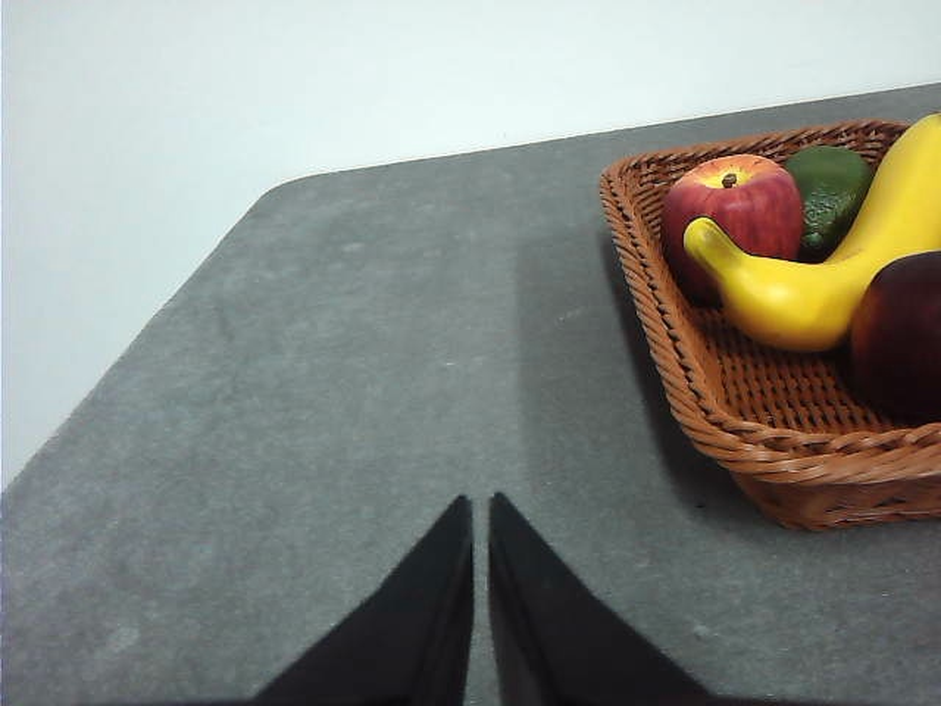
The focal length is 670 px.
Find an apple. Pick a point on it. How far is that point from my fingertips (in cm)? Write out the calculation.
Where the fingertips would meet: pixel (486, 514), depth ≈ 12.3 cm
Apple: pixel (897, 319), depth ≈ 24.3 cm
Forward = object depth - fingertip depth = 24.3 - 12.3 = 12.0 cm
Right of the fingertips ≈ 15.0 cm
Down from the fingertips ≈ -4.2 cm
Distance = √(forward² + right² + down²) = √(12.0² + 15.0² + (-4.2)²) = 19.7 cm
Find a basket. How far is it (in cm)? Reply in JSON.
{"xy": [821, 462], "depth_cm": 19.5}
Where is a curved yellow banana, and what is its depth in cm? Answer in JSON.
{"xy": [788, 305], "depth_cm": 28.1}
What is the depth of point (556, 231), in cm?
50.6
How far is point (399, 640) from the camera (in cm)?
7.7
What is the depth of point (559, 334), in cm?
38.4
